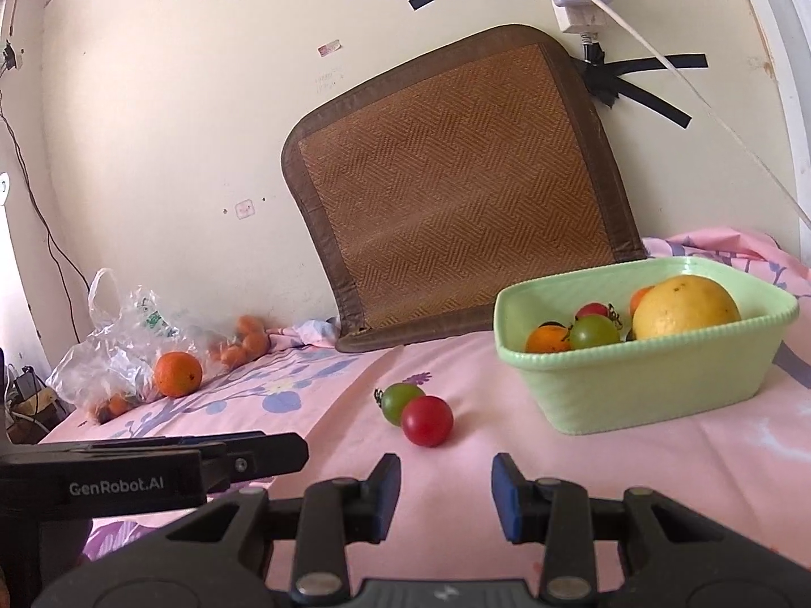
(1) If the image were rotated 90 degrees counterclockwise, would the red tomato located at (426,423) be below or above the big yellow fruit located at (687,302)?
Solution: below
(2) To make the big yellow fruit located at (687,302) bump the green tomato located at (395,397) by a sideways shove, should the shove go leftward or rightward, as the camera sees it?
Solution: leftward
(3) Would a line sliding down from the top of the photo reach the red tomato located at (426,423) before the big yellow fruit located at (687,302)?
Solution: no
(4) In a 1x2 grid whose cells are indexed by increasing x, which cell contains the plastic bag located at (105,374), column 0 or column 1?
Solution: column 0
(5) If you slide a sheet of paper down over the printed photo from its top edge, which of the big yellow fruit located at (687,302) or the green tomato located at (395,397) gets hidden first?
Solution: the big yellow fruit
